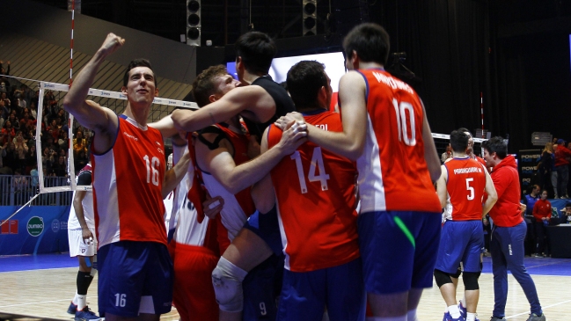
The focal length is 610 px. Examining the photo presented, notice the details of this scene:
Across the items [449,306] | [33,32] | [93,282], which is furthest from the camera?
[33,32]

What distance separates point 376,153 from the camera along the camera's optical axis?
9.34 feet

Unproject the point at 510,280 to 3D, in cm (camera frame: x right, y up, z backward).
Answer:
(433, -232, -1164)

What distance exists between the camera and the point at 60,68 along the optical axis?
21.1 metres

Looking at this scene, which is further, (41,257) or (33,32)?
(33,32)

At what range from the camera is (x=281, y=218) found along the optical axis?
297 centimetres

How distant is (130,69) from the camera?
12.9ft

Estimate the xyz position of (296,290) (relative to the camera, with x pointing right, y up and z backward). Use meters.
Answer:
(0.05, -0.62, -2.88)

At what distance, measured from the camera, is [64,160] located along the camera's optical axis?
17203 millimetres

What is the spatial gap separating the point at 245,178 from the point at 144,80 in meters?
1.26

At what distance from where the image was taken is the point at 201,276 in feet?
11.6

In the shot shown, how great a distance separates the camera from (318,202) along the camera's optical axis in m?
2.89

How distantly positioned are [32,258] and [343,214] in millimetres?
13774

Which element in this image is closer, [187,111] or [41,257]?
[187,111]

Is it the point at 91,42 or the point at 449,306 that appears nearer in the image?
the point at 449,306

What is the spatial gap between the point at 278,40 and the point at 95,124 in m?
15.3

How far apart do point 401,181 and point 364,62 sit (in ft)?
2.14

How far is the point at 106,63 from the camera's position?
864 inches

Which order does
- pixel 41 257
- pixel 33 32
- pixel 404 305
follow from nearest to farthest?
1. pixel 404 305
2. pixel 41 257
3. pixel 33 32

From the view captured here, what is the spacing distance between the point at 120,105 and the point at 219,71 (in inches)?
618

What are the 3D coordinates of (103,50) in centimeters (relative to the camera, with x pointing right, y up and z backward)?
(-99, 60, -330)

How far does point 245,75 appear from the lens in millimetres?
3324

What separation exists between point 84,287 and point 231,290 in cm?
473
